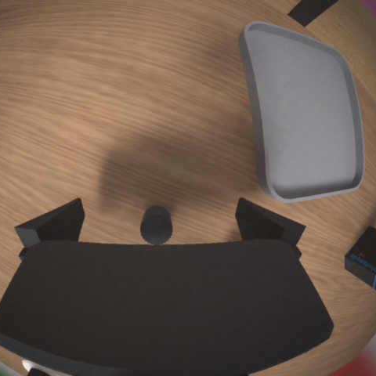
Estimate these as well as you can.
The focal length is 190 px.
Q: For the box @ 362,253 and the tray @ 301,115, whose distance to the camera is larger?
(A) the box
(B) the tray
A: (A) the box
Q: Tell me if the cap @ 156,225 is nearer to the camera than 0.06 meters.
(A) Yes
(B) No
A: (B) No
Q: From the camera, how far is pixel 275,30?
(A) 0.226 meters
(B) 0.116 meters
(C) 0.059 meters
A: (B) 0.116 meters
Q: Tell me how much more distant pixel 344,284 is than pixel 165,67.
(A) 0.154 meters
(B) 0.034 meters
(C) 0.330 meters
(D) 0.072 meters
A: (D) 0.072 meters
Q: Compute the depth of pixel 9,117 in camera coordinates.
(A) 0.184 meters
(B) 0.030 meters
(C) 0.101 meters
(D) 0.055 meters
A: (C) 0.101 meters
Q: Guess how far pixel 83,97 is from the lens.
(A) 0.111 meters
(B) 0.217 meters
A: (A) 0.111 meters
